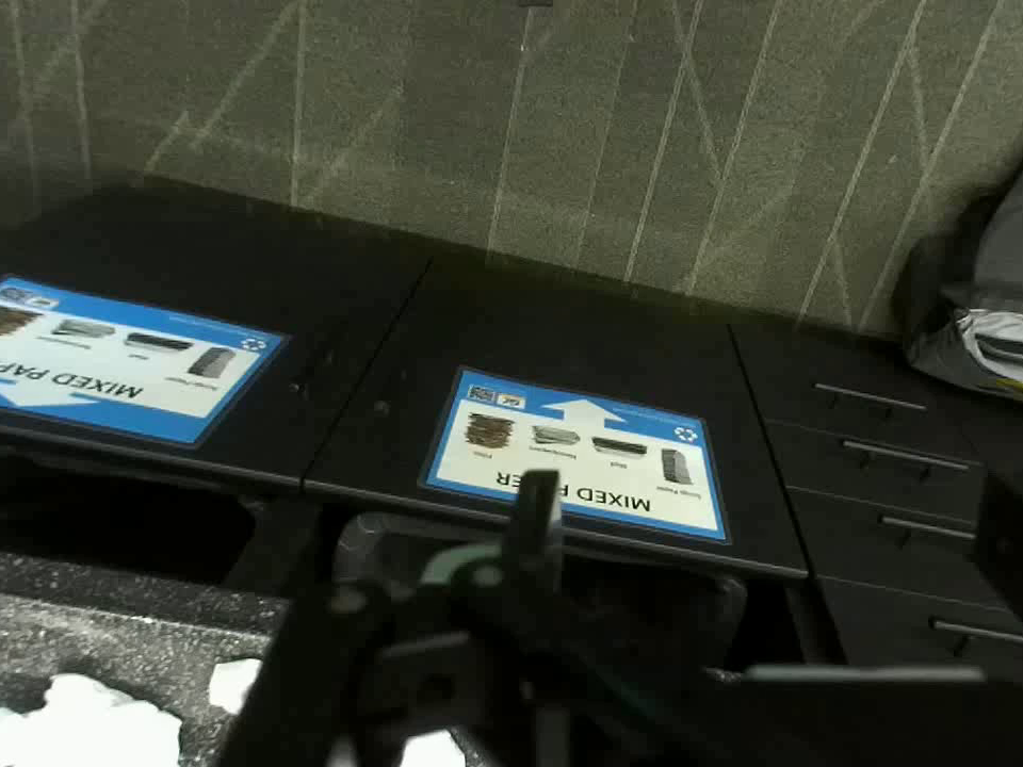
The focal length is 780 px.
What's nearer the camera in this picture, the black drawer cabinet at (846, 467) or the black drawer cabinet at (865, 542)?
The black drawer cabinet at (865, 542)

